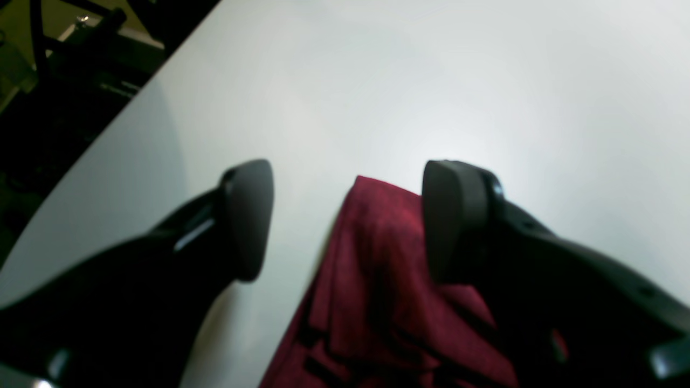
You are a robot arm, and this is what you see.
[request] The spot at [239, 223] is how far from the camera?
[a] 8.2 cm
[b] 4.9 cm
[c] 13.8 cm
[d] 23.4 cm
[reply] [a]
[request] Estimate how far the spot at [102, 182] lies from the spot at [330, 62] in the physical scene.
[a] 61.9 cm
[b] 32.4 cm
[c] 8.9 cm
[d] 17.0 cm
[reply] [d]
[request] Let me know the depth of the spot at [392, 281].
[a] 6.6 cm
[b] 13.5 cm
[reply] [b]
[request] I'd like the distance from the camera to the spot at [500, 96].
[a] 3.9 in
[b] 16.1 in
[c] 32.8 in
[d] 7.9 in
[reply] [d]
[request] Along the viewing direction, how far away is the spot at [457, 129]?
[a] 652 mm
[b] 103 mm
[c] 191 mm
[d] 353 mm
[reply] [c]
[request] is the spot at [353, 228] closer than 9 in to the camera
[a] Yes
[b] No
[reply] [a]
